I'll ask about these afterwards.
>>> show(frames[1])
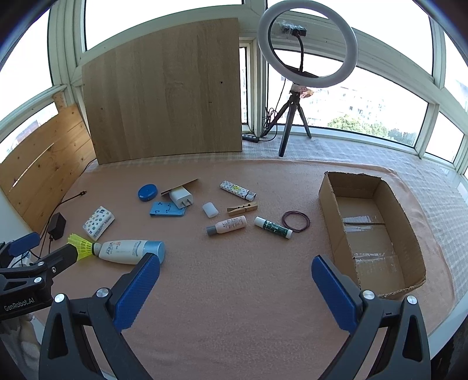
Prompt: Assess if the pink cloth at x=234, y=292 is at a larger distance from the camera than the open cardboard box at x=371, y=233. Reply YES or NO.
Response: NO.

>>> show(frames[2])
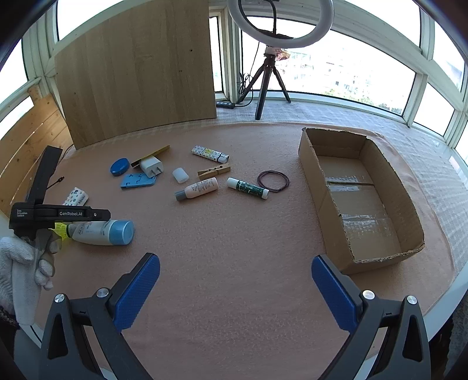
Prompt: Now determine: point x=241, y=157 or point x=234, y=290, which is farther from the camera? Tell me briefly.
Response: Point x=241, y=157, I'd say.

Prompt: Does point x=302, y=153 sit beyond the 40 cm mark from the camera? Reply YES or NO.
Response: NO.

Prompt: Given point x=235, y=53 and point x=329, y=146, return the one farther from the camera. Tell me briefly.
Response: point x=235, y=53

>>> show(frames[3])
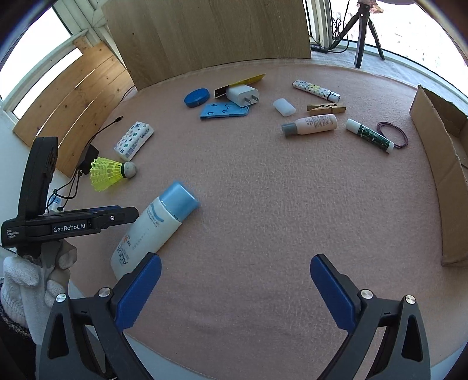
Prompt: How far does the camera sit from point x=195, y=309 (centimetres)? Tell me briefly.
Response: Looks like 15.0 cm.

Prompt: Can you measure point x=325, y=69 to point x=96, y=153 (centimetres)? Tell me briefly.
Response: roughly 56.0 cm

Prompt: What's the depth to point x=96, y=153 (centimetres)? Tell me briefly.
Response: I'd say 34.3 cm.

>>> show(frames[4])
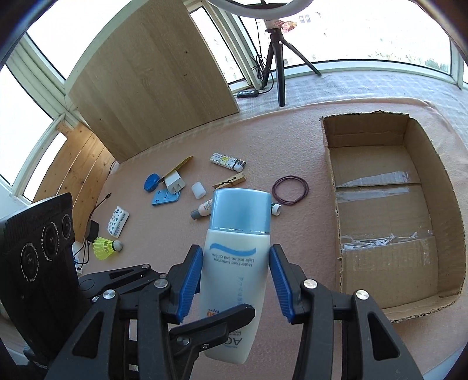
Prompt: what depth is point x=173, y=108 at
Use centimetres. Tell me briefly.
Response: Maybe 42.8 cm.

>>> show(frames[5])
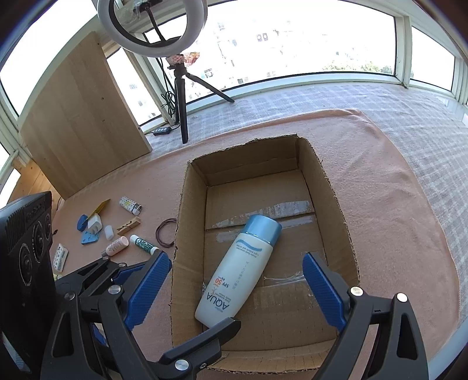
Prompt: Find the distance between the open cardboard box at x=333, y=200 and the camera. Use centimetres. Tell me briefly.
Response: I'd estimate 16.0 cm.

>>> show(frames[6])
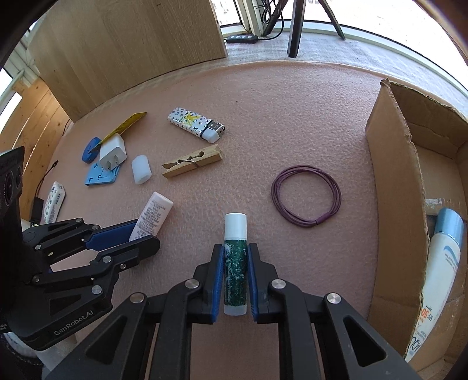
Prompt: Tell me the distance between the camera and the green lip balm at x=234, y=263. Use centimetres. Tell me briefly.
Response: Roughly 10.9 cm from the viewpoint.

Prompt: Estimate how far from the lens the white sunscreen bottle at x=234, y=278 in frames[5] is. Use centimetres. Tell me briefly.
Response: About 17.4 cm.

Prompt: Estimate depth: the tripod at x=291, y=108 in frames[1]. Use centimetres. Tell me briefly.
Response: Maybe 44.0 cm.

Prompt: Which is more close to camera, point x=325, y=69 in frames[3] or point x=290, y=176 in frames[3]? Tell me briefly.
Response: Should be point x=290, y=176 in frames[3].

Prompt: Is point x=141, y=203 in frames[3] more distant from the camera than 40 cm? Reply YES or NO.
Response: NO.

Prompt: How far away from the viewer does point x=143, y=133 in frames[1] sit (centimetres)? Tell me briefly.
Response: Approximately 47.9 cm.

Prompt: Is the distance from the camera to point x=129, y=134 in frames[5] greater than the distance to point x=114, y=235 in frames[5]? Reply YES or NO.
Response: YES.

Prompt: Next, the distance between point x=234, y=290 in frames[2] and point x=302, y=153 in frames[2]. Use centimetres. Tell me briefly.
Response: roughly 25.6 cm

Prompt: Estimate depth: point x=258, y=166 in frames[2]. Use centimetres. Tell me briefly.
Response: Its depth is about 32.9 cm.

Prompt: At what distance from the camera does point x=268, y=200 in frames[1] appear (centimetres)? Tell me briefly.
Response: The camera is 36.7 cm from point x=268, y=200 in frames[1].

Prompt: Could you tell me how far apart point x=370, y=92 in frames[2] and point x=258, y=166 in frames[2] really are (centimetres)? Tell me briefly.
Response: That's roughly 68.6 cm.

